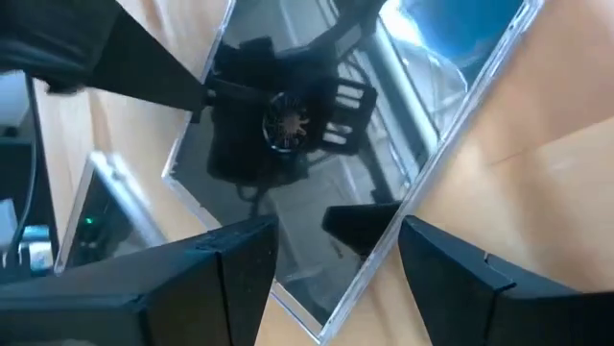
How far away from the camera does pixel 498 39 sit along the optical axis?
9.8 cm

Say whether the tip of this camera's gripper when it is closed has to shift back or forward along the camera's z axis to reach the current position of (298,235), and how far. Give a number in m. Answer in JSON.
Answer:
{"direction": "forward", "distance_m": 0.031}

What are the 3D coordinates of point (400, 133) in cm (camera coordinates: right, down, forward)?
(3.2, -1.5, 11.4)

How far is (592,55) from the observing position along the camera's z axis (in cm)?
8.5

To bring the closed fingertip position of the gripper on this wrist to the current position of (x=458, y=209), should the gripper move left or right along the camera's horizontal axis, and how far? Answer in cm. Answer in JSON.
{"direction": "right", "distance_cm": 3.9}

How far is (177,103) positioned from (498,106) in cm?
10.5

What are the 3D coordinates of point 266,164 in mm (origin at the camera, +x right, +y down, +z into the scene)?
(-23, -5, 153)

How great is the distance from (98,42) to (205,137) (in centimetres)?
9.2

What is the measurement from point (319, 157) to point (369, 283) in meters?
0.06

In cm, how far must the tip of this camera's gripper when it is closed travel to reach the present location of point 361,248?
1.9

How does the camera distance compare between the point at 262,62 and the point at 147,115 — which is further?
the point at 147,115

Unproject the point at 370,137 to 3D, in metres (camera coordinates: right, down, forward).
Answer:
(0.023, -0.014, 0.121)

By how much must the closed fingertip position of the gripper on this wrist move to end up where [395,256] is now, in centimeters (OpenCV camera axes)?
(2.1, 1.2, 0.7)

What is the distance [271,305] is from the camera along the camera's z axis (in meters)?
0.15

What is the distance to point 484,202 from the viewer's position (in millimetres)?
101

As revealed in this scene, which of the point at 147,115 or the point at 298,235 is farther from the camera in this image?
the point at 147,115

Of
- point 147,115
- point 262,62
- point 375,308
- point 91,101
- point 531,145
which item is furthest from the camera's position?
point 91,101

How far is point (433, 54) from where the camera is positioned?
0.11 metres

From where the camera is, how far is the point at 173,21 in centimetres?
21.2

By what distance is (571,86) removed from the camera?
88 mm

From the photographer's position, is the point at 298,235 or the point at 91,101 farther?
the point at 91,101

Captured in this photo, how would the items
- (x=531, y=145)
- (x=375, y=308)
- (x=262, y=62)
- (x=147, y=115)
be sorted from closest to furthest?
(x=531, y=145) < (x=375, y=308) < (x=262, y=62) < (x=147, y=115)

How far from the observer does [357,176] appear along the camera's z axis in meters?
0.12

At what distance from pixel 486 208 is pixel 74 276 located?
10.9 cm

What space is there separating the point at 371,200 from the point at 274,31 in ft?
0.31

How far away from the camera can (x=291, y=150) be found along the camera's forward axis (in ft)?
0.47

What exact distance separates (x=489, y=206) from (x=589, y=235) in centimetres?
2.5
